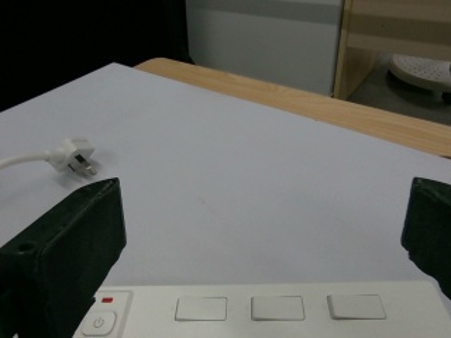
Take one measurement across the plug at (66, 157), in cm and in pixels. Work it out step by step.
Real size ≈ 3.9 cm
Endpoints: (50, 157), (89, 157)
Apparent size = 89 - 50 = 39 px
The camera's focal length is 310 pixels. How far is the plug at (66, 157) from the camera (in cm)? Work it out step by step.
Distance = focal length × real size / apparent size = 310 × 3.9 / 39 = 31.0 cm
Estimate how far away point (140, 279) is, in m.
0.22
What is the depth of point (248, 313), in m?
0.17
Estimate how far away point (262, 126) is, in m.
0.36
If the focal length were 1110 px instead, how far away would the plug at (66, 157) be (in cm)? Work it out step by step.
Distance = focal length × real size / apparent size = 1110 × 3.9 / 39 = 111.0 cm
